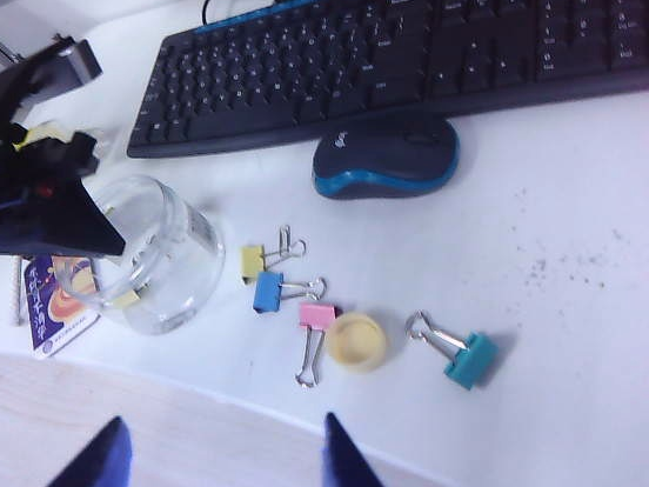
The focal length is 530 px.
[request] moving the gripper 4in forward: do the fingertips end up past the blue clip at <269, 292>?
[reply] Nope.
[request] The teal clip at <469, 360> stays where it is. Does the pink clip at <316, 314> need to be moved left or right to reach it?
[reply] Right.
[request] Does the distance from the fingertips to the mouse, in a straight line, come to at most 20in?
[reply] Yep.
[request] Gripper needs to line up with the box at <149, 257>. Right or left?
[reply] Left.
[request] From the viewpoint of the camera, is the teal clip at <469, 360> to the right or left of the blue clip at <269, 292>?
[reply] Right.
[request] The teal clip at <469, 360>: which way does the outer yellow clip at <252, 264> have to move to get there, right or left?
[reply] Right.
